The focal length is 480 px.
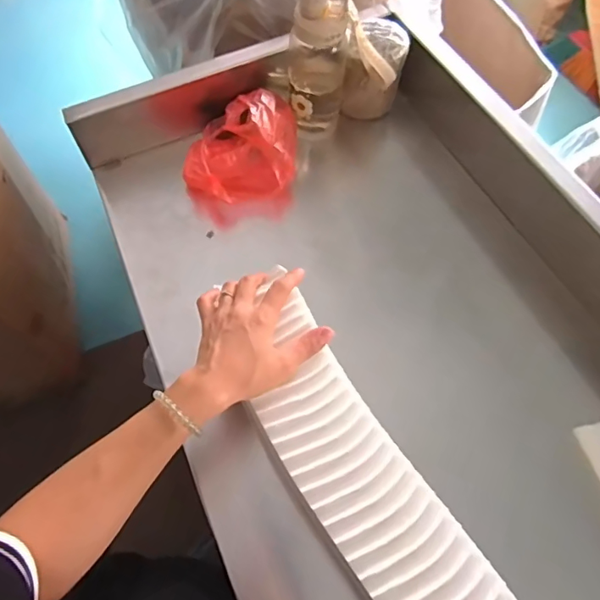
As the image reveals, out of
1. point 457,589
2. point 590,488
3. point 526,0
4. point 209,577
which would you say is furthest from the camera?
point 526,0

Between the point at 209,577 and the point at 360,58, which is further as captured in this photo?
the point at 360,58

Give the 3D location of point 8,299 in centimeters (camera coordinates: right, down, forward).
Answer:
(-62.6, -0.2, 98.7)

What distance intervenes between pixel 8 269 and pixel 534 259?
96.2 centimetres

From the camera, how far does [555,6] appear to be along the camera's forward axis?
1786 millimetres

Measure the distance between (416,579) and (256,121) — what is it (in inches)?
20.39

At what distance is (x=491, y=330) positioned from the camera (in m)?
0.63

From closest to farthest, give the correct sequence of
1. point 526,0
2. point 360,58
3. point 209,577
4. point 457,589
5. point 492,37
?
1. point 457,589
2. point 209,577
3. point 360,58
4. point 492,37
5. point 526,0

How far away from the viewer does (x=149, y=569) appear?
1.556 feet

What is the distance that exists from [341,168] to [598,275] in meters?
0.39

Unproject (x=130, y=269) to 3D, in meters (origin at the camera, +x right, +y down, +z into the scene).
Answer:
(-0.224, -0.041, 0.615)

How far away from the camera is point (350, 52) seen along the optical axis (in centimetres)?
63.7

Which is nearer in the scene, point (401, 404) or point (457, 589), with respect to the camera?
point (457, 589)

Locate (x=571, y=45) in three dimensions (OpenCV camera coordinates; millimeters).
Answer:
(1053, -1002, 1896)

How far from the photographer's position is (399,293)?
61.7 centimetres

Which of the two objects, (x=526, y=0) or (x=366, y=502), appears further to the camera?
(x=526, y=0)

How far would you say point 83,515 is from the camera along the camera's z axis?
0.38 metres

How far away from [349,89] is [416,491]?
521 millimetres

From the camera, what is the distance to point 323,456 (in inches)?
18.17

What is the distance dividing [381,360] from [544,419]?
0.18 meters

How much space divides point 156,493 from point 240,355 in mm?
185

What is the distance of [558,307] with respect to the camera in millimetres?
664

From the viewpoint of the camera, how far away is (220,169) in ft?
2.15
